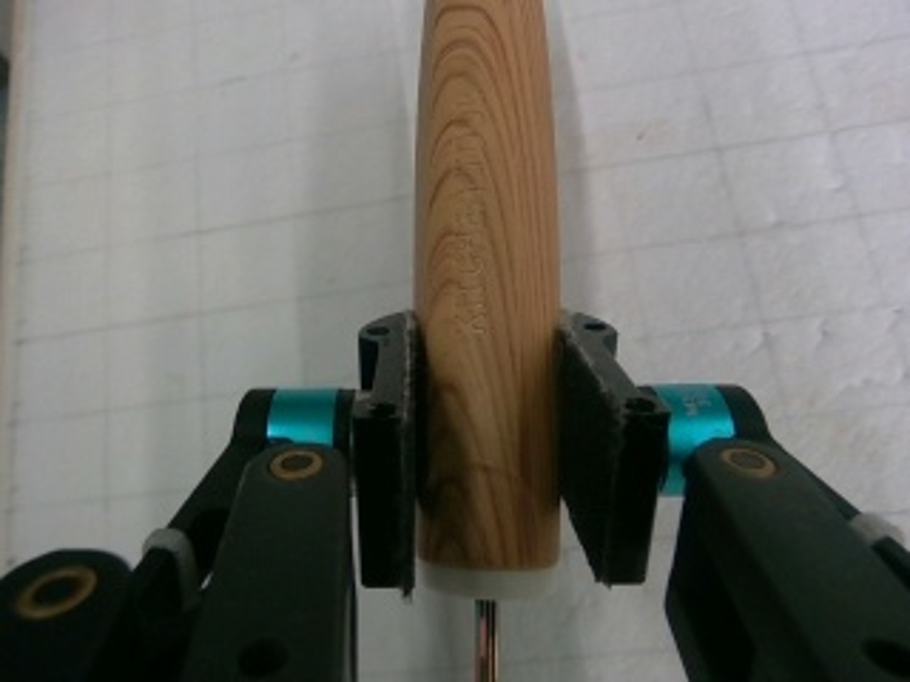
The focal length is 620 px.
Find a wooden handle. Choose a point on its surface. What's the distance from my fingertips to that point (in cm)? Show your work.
Where the fingertips would meet: at (467, 386), depth: about 11.2 cm
Wooden handle: at (487, 254), depth: about 8.3 cm
Forward = object depth - fingertip depth = 8.3 - 11.2 = -2.9 cm
Right of the fingertips: about 0.0 cm
Down from the fingertips: about -2.0 cm
Straight-line distance = sqrt(forward^2 + right^2 + down^2) = sqrt((-2.9)^2 + 0.0^2 + (-2.0)^2) = 3.5 cm
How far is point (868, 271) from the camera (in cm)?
12.3
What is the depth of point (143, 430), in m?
0.136
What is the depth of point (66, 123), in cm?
15.9
